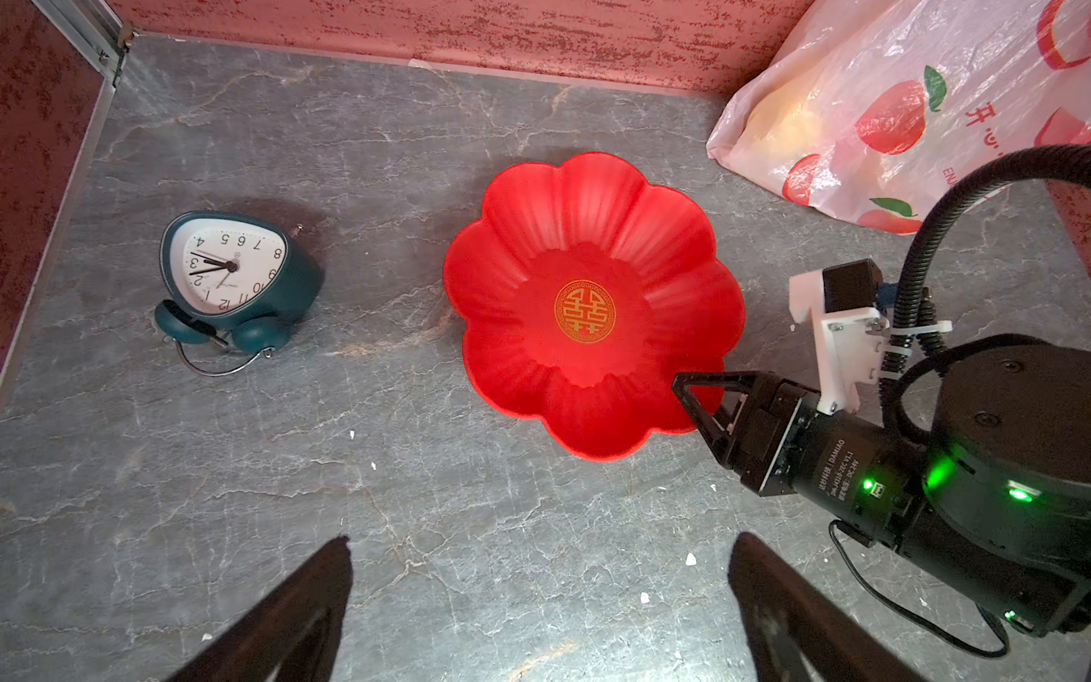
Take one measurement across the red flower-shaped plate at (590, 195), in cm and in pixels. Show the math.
True size: about 23.9 cm
Edge pixels: (524, 419), (661, 185)
Apparent size = sqrt((661 - 524)^2 + (419 - 185)^2) = 271 px
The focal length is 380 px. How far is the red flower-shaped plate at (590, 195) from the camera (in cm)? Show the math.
Depth = focal length * true size / apparent size = 380 * 23.9 / 271 = 33.5 cm
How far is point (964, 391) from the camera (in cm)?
15.1
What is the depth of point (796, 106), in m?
0.373
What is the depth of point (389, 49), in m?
0.426
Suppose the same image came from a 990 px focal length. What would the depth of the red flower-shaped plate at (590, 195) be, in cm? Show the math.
Depth = focal length * true size / apparent size = 990 * 23.9 / 271 = 87.3 cm
